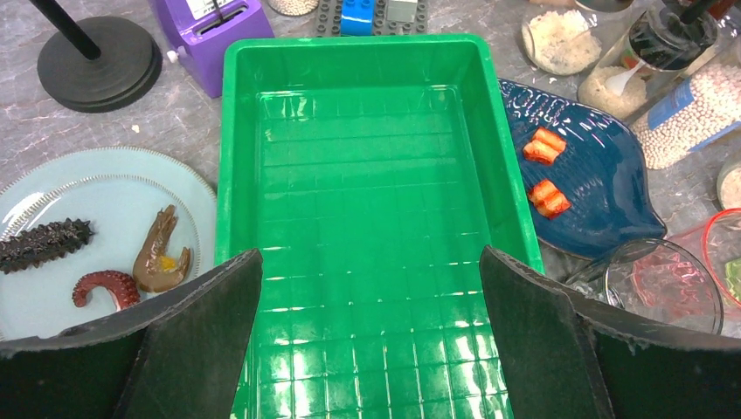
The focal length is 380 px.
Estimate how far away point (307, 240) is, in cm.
34.2
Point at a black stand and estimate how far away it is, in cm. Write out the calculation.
Pixel: (99, 67)
Edges: (42, 49), (157, 80)
Size in pixels = sqrt((157 - 42)**2 + (80 - 49)**2) = 119 px
Actual size ~ 11.4 cm
Depth = focal length * actual size / size in pixels = 380 * 11.4 / 119 = 36.4 cm
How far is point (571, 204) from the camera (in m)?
0.364
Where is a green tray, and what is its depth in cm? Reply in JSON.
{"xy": [371, 192], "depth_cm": 36.3}
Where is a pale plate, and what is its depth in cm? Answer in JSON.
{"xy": [109, 185], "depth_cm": 34.1}
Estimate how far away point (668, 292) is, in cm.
27.6
